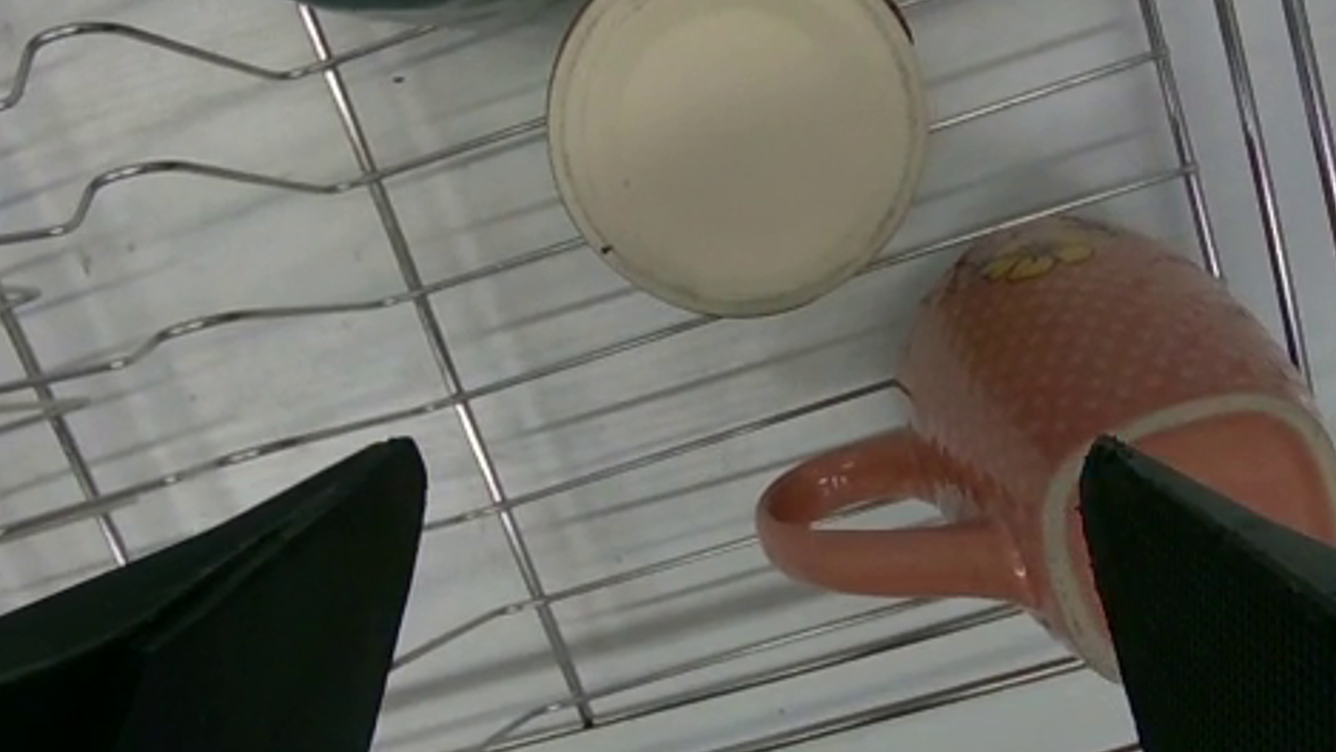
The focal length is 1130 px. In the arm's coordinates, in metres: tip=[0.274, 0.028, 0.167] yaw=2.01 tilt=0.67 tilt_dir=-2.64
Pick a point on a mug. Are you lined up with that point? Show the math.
Mug: at (1066, 331)
Where the gripper would land if lowered vertically: (759, 335)
Gap right in the picture ~ 0.056 m
Gap up in the picture ~ -0.002 m
Picture right, in the arm's axes = (cos(yaw), sin(yaw)) = (cos(2.01), sin(2.01)) = (-0.425, 0.905)
Picture up, in the arm's axes = (-sin(yaw), cos(yaw)) = (-0.905, -0.425)
Move = gap right * picture right + gap up * picture up = 0.056 * (-0.425, 0.905) + (-0.002) * (-0.905, -0.425) = (-0.022, 0.052) m
New position = tip + move = (0.274, 0.028) + (-0.022, 0.052) = (0.252, 0.080) m
Length of the move = sqrt((-0.022)**2 + 0.052**2) = 0.056 m
Lined up (within 0.02 m)? 0.056 >= 0.02, so no
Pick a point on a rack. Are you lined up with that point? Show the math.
Rack: at (246, 237)
Where the gripper would land if lowered vertically: (759, 335)
Gap right in the picture ~ -0.148 m
Gap up in the picture ~ -0.001 m
Picture right, in the arm's axes = (cos(yaw), sin(yaw)) = (cos(2.01), sin(2.01)) = (-0.425, 0.905)
Picture up, in the arm's axes = (-sin(yaw), cos(yaw)) = (-0.905, -0.425)
Move = gap right * picture right + gap up * picture up = -0.148 * (-0.425, 0.905) + (-0.001) * (-0.905, -0.425) = (0.064, -0.134) m
New position = tip + move = (0.274, 0.028) + (0.064, -0.134) = (0.338, -0.106) m
Length of the move = sqrt(0.064**2 + (-0.134)**2) = 0.148 m
Lined up (within 0.02 m)? 0.148 >= 0.02, so no
